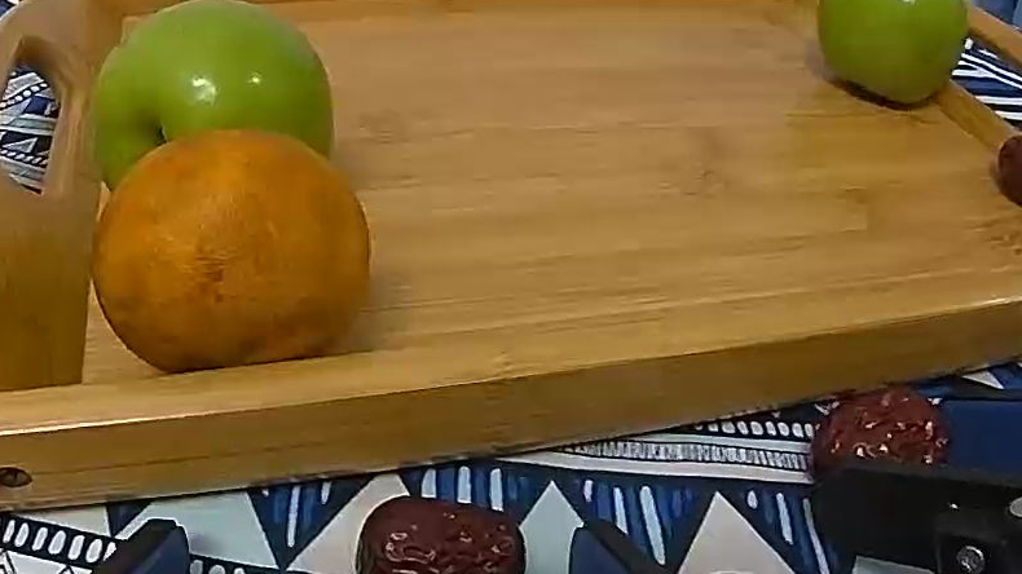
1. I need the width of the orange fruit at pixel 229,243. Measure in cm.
Approx. 4.8 cm
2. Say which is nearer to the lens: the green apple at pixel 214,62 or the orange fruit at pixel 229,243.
The orange fruit
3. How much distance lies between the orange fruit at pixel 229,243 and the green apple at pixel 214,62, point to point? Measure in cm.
Approx. 6.3 cm
